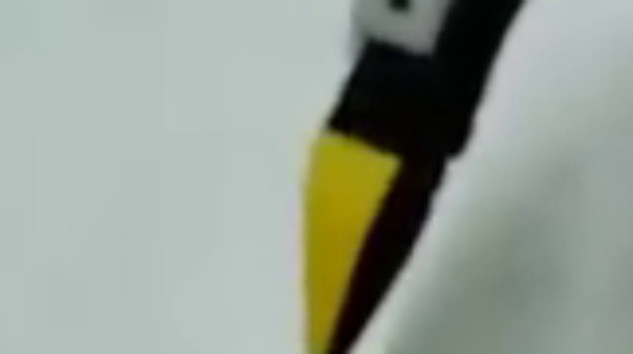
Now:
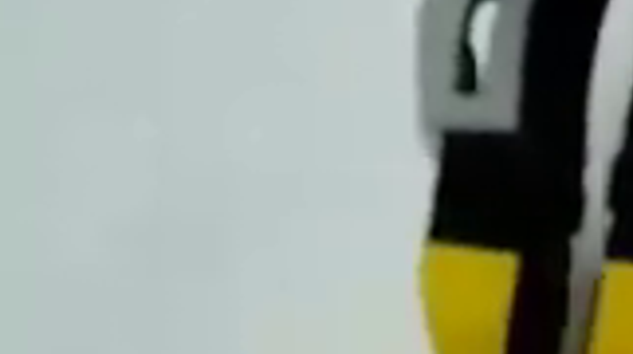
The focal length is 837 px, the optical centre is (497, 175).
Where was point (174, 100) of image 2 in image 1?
[179, 89]
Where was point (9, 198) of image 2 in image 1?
[15, 172]
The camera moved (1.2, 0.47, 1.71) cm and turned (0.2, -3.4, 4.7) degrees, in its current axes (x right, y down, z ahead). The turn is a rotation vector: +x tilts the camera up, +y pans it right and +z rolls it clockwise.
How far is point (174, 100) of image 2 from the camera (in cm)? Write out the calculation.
Match in image 1: (179, 89)
Lens distortion: too large to triangulate
Estimated depth ≈ 26.9 cm
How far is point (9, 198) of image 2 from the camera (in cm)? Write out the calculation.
Match in image 1: (15, 172)
Lens distortion: too large to triangulate
Estimated depth ≈ 23.2 cm
